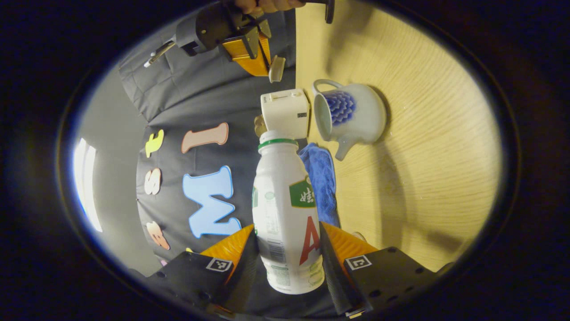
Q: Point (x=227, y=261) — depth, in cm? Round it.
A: Depth: 6 cm.
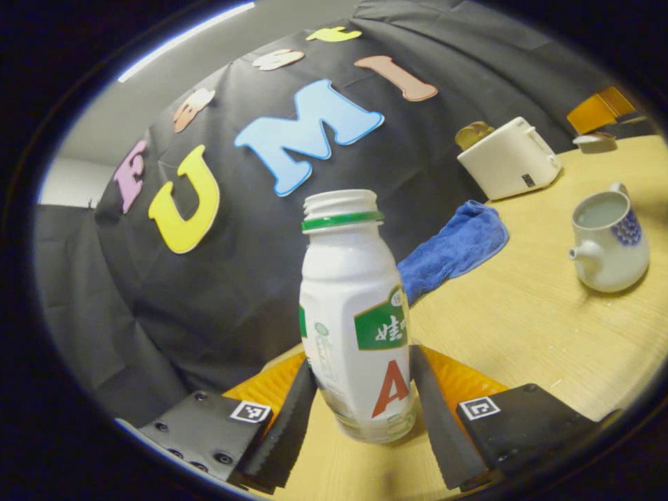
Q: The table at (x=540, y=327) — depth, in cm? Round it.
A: Depth: 12 cm.
